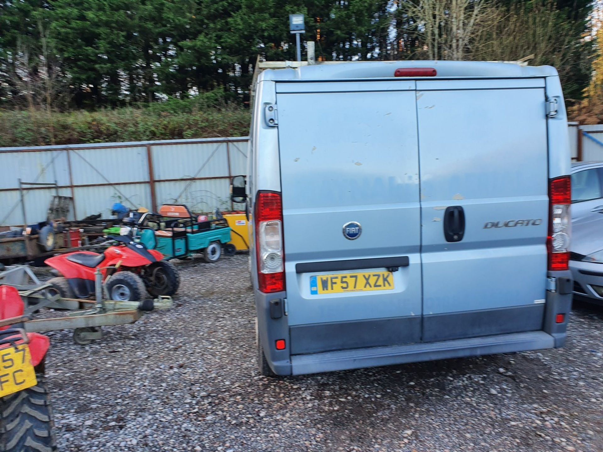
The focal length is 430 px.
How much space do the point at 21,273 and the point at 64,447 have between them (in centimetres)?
245

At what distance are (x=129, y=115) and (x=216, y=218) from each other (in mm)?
8403

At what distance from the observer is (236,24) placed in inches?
747

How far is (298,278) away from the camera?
2875 millimetres

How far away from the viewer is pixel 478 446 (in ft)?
8.88

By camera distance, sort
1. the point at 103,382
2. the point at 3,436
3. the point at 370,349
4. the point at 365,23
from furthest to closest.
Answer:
1. the point at 365,23
2. the point at 103,382
3. the point at 370,349
4. the point at 3,436

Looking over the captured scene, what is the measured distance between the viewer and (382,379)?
3684mm

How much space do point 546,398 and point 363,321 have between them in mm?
1596

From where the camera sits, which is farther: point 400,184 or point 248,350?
point 248,350

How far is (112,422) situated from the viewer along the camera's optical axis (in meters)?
3.15

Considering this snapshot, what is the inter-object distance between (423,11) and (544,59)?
4670 mm

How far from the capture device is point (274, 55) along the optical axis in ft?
64.9

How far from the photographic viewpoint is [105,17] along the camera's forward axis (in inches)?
780

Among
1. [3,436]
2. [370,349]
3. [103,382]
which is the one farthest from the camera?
[103,382]

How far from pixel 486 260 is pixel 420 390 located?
1.20 metres

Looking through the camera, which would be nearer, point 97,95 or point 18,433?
point 18,433

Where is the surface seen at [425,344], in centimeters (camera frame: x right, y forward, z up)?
(87, 306, -84)

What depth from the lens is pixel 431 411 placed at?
3145 mm

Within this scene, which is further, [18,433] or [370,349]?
[370,349]

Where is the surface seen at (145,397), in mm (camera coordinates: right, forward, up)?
(-1265, 3504, -1387)

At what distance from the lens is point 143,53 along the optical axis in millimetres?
21375

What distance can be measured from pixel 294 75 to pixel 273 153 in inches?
21.3

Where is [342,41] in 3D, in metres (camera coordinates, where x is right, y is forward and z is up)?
(1.92, 20.44, 8.71)
